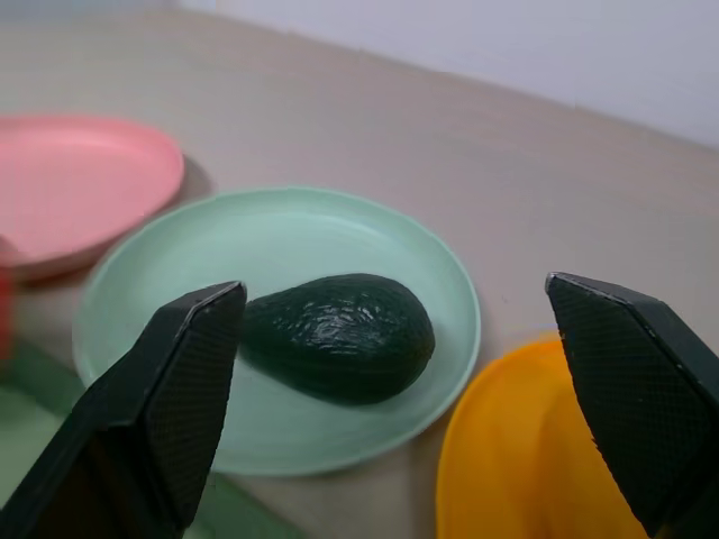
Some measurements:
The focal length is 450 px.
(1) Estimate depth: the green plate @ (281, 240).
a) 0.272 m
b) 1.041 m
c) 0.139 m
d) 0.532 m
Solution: a) 0.272 m
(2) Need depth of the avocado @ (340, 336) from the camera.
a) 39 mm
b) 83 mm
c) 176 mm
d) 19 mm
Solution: c) 176 mm
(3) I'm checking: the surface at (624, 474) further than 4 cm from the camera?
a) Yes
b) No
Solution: a) Yes
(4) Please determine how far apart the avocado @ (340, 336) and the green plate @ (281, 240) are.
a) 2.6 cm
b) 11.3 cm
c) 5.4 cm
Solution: b) 11.3 cm
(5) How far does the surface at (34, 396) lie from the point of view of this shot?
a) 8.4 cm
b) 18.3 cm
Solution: b) 18.3 cm
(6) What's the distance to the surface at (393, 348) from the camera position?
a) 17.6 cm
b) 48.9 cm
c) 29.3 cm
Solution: a) 17.6 cm
